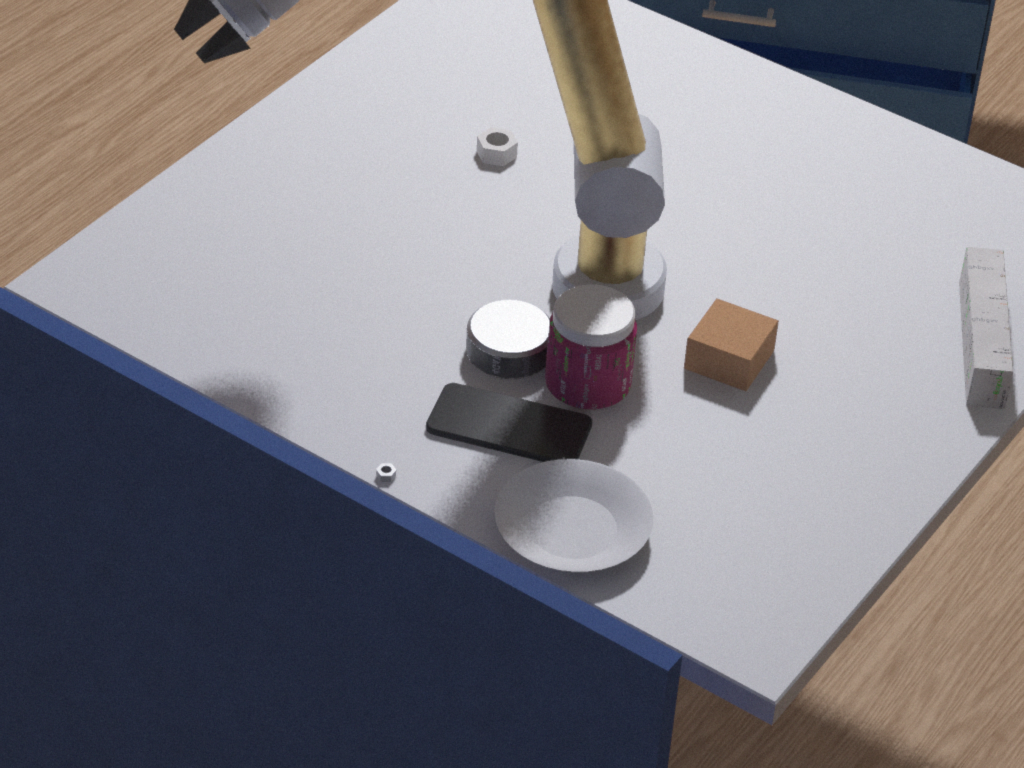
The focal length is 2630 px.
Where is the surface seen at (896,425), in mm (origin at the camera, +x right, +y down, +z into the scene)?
(369, 40, 2518)

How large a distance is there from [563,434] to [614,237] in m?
0.216

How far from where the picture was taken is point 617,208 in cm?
252.0

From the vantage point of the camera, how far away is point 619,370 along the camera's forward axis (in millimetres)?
2486

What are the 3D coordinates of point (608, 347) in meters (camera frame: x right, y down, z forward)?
(0.090, -0.034, 2.462)

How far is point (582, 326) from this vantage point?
2.458 meters

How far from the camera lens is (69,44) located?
160.89 inches

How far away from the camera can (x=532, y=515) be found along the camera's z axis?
2399mm

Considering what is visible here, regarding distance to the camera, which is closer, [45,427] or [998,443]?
[45,427]

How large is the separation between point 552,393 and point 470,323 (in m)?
0.108

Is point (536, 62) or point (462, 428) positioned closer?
point (462, 428)

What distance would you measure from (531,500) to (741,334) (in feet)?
0.954

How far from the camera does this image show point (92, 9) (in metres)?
4.160

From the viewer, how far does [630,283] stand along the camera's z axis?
2.603m

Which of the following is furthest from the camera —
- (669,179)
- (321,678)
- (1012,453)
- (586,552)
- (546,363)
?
(1012,453)

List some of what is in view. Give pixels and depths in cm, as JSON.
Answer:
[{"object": "box", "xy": [731, 344], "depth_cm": 253.3}, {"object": "can", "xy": [508, 339], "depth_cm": 253.2}]

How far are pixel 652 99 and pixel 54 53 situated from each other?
4.818 feet

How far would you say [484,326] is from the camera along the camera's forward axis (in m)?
2.545
